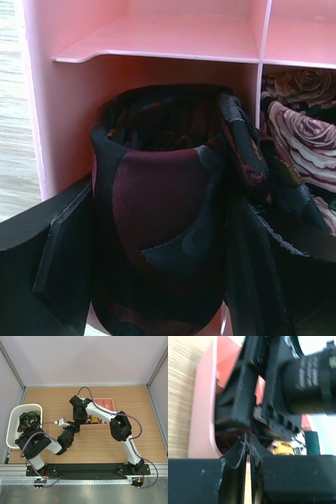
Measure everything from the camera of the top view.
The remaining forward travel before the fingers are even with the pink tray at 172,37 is 0.017 m.
